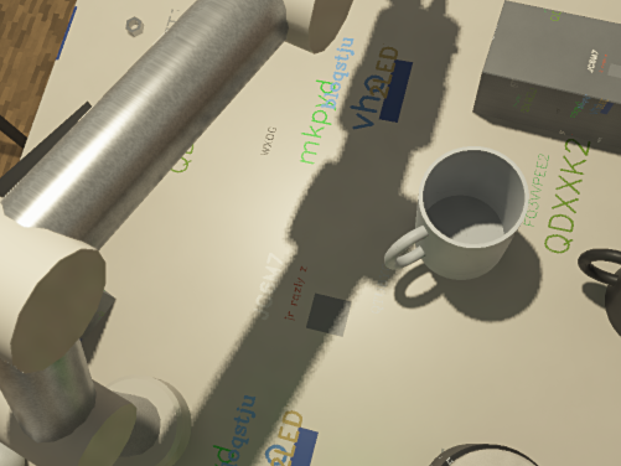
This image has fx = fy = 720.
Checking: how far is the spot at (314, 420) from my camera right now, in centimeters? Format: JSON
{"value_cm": 62.0}

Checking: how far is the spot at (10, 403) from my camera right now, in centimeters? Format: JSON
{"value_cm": 40.6}

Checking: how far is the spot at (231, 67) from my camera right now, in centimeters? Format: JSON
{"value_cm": 38.7}

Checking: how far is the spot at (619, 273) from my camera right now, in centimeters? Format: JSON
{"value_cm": 60.3}

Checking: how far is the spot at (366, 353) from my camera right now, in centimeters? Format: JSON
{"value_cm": 63.1}

